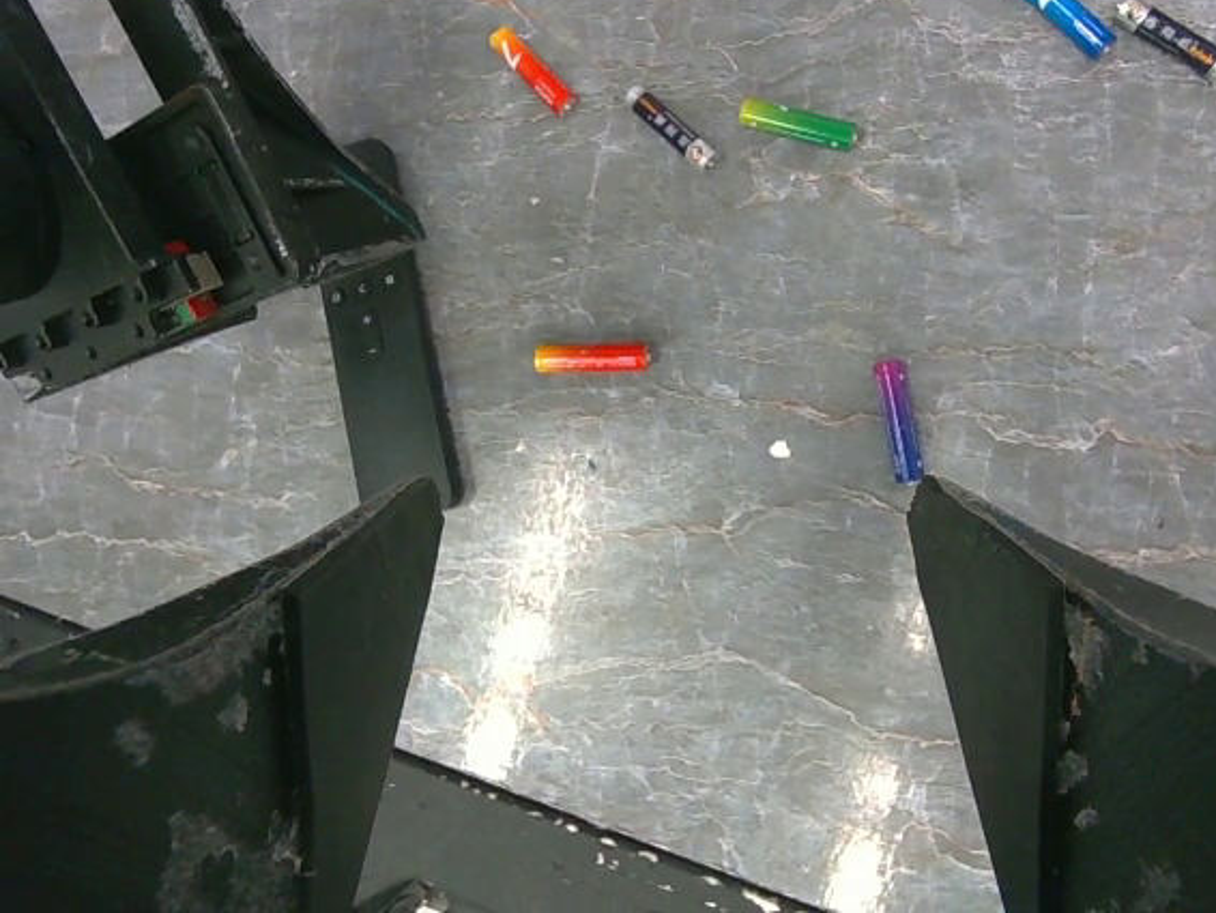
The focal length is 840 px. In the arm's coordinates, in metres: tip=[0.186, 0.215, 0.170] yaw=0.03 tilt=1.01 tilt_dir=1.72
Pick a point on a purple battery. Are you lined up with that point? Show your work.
Purple battery: at (890, 374)
Where the gripper would land if lowered straight down: (758, 500)
Gap right in the image ≈ 0.047 m
Gap up in the image ≈ 0.043 m
Image right, in the arm's axes = (cos(yaw), sin(yaw)) = (cos(0.03), sin(0.03)) = (1.000, 0.030)
Image up, in the arm's axes = (-sin(yaw), cos(yaw)) = (-0.030, 1.000)
Move = gap right * image right + gap up * image up = 0.047 * (1.000, 0.030) + 0.043 * (-0.030, 1.000) = (0.046, 0.044) m
New position = tip + move = (0.186, 0.215) + (0.046, 0.044) = (0.232, 0.259) m
Length of the move = sqrt(0.046^2 + 0.044^2) = 0.064 m
Lined up (within 0.02 m)? 0.064 >= 0.02, so no
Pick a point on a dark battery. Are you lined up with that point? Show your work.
Dark battery: at (1148, 22)
Where the gripper would land if lowered straight down: (758, 500)
Gap right in the image ≈ 0.140 m
Gap up in the image ≈ 0.162 m
Image right, in the arm's axes = (cos(yaw), sin(yaw)) = (cos(0.03), sin(0.03)) = (1.000, 0.030)
Image up, in the arm's axes = (-sin(yaw), cos(yaw)) = (-0.030, 1.000)
Move = gap right * image right + gap up * image up = 0.140 * (1.000, 0.030) + 0.162 * (-0.030, 1.000) = (0.135, 0.166) m
New position = tip + move = (0.186, 0.215) + (0.135, 0.166) = (0.321, 0.381) m
Length of the move = sqrt(0.135^2 + 0.166^2) = 0.214 m
Lined up (within 0.02 m)? 0.214 >= 0.02, so no
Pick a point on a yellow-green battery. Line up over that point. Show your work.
Yellow-green battery: at (808, 127)
Where the gripper would land if lowered straight down: (758, 500)
Gap right in the image ≈ 0.022 m
Gap up in the image ≈ 0.133 m
Image right, in the arm's axes = (cos(yaw), sin(yaw)) = (cos(0.03), sin(0.03)) = (1.000, 0.030)
Image up, in the arm's axes = (-sin(yaw), cos(yaw)) = (-0.030, 1.000)
Move = gap right * image right + gap up * image up = 0.022 * (1.000, 0.030) + 0.133 * (-0.030, 1.000) = (0.018, 0.134) m
New position = tip + move = (0.186, 0.215) + (0.018, 0.134) = (0.204, 0.349) m
Length of the move = sqrt(0.018^2 + 0.134^2) = 0.135 m
Already lined up (within 0.02 m)? 0.135 >= 0.02, so no
